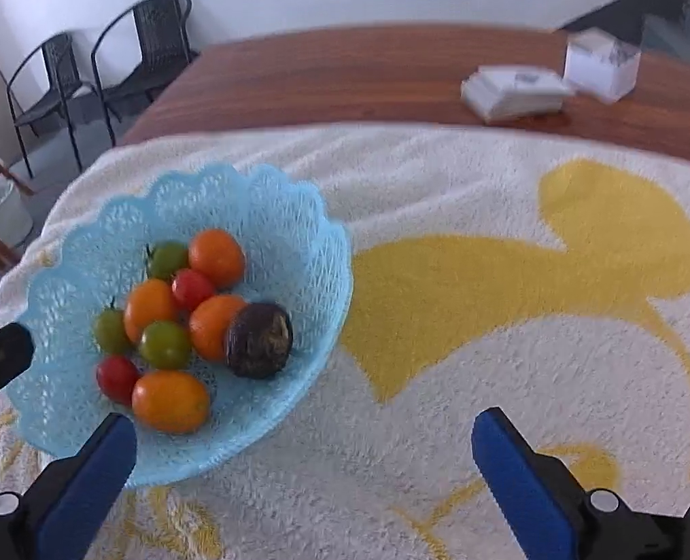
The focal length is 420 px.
**Question:** I want to know how far pixel x=16, y=39 is from the camera.
**Answer:** 1.814 m.

**Question:** Depth of pixel x=591, y=298 from the viewer?
**Answer:** 0.231 m.

**Question:** Tell me how far it is between pixel x=319, y=113 and pixel x=559, y=21.
**Answer:** 1.676 m.

**Question:** Depth to pixel x=319, y=113, please.
**Answer:** 0.413 m.

